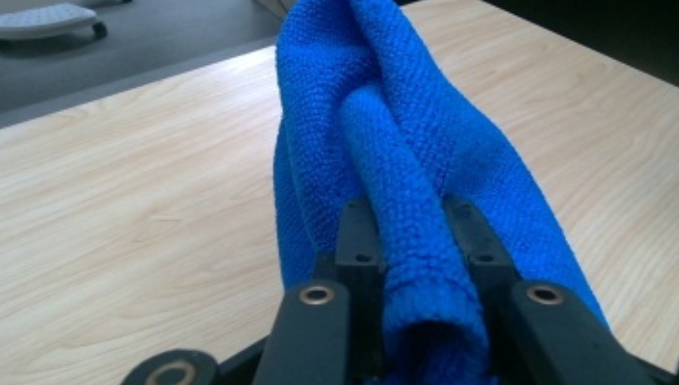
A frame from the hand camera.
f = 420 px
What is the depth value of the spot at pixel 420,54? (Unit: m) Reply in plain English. Seen from the camera, the spot at pixel 420,54 lies at a depth of 0.128m.
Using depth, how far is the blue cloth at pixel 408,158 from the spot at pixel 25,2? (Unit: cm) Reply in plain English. Taking depth into account, the blue cloth at pixel 408,158 and the spot at pixel 25,2 are 161.6cm apart.
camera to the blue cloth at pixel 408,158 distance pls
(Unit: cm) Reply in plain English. Seen from the camera, the blue cloth at pixel 408,158 lies at a depth of 9.8cm.
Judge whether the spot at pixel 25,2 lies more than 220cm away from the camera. No
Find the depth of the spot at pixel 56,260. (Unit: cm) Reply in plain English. From the viewpoint of this photo, the spot at pixel 56,260 is 27.6cm away.
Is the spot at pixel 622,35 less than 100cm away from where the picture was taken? Yes
